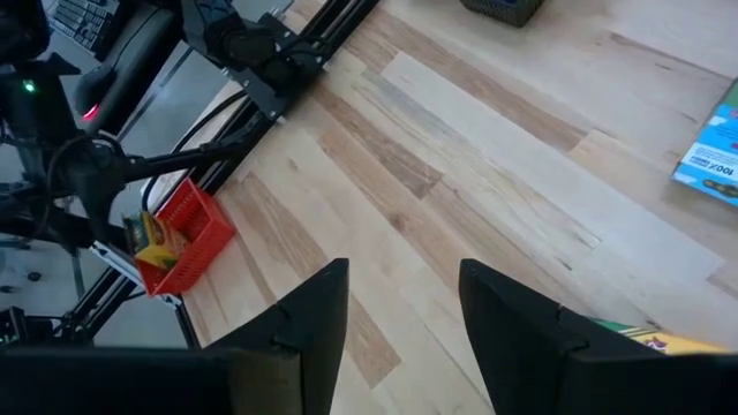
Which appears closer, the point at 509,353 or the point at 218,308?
the point at 509,353

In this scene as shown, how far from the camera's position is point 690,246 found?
30.4cm

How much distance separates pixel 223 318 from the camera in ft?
1.722

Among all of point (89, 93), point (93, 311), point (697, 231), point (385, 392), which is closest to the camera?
point (697, 231)

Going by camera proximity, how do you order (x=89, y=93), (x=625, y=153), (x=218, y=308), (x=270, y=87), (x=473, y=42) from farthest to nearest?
(x=89, y=93) > (x=270, y=87) > (x=218, y=308) > (x=473, y=42) > (x=625, y=153)

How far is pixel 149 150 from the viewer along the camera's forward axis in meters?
2.378

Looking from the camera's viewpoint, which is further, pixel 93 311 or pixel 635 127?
pixel 93 311

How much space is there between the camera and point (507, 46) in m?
0.441

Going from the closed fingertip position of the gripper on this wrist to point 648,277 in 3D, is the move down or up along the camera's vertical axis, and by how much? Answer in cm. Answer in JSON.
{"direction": "down", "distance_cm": 3.8}

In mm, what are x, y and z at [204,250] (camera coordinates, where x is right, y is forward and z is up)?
(-241, 548, -60)

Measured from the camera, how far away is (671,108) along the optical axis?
0.340m

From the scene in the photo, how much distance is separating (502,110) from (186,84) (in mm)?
2485

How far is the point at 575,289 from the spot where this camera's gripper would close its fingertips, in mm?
289

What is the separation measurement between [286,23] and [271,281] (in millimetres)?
455

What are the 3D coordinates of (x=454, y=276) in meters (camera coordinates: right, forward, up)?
(0.089, 0.389, -0.069)

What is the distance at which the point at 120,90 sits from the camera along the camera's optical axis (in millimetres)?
781

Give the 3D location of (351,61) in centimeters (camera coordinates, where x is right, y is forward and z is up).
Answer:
(-2.7, 56.0, 22.1)

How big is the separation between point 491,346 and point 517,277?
0.989 feet

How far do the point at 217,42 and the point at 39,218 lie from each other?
321 millimetres

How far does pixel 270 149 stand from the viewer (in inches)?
23.10

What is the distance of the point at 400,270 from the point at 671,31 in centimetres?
35.6

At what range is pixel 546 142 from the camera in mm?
386

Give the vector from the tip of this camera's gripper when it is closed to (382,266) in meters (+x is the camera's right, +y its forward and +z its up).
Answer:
(0.004, 0.323, -0.048)

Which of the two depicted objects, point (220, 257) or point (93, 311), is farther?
point (93, 311)

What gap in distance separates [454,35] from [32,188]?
0.555 meters

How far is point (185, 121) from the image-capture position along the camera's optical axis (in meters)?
2.286

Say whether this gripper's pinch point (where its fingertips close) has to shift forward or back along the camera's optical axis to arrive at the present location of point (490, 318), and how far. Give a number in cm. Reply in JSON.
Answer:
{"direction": "back", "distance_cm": 2.6}
